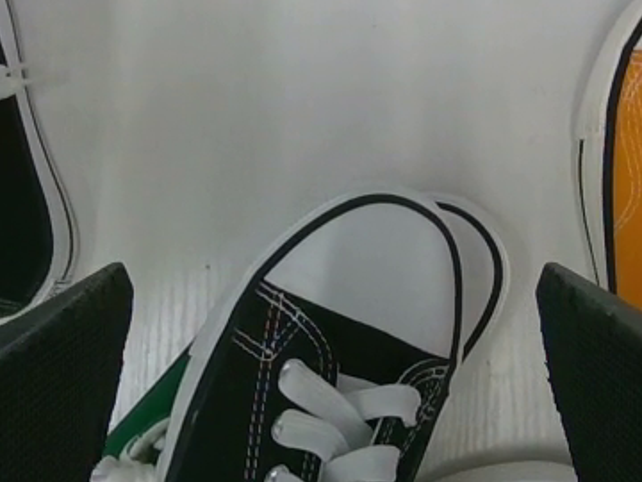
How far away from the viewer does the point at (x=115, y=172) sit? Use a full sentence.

Measured from the camera, the point at (x=115, y=172) is 34.4 centimetres away.

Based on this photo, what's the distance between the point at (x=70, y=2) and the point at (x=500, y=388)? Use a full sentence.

The vector from the point at (x=70, y=2) to the point at (x=500, y=388) has a length of 28.5 centimetres.

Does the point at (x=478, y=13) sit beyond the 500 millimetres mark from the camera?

no

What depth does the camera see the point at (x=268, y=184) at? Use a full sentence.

The distance from the camera to the point at (x=268, y=184) is 33.5 centimetres.

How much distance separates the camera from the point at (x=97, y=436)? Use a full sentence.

The point at (x=97, y=436) appears at a camera distance of 13.2 centimetres.

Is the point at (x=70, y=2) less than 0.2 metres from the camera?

no

